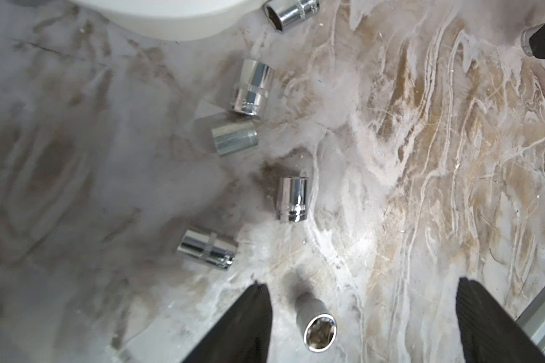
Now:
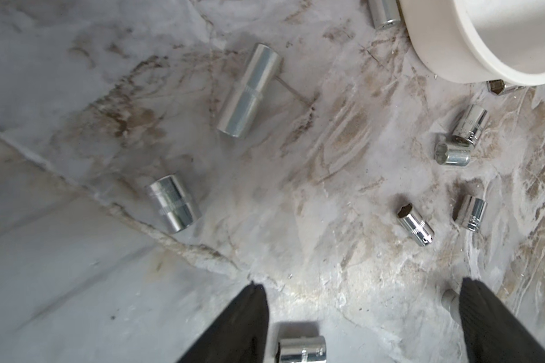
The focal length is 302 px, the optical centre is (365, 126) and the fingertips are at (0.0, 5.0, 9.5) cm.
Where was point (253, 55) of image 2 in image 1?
out of view
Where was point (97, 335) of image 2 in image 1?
out of view
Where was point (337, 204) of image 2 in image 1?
[70, 274]
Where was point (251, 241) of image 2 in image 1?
out of view
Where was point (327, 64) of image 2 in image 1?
out of view
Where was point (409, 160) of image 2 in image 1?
[176, 168]
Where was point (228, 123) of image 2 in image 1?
out of view
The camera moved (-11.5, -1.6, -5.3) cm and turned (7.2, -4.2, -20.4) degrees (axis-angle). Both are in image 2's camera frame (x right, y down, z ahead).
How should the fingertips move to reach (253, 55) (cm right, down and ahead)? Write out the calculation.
Same point in image 1: out of view, so can't triangulate
Depth by eye ≈ 15.5 cm
Right of the camera ≈ -5.7 cm
Down from the camera ≈ -3.4 cm
From the fingertips = (right, down, depth) - fingertips = (-5.7, -3.4, 15.5) - (0.0, 5.0, 9.5) = (-5.7, -8.4, 6.0) cm
If I closed now, would that point be between the fingertips? no
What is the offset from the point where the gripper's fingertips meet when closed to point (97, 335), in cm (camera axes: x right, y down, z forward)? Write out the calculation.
Same point in image 1: out of view, so can't triangulate
Depth by eye ≈ 14.0 cm
Right of the camera ≈ -12.4 cm
Down from the camera ≈ 9.0 cm
From the fingertips = (right, down, depth) - fingertips = (-12.4, 9.0, 14.0) - (0.0, 5.0, 9.5) = (-12.4, 4.0, 4.5) cm
If I closed now, would that point be between the fingertips? no
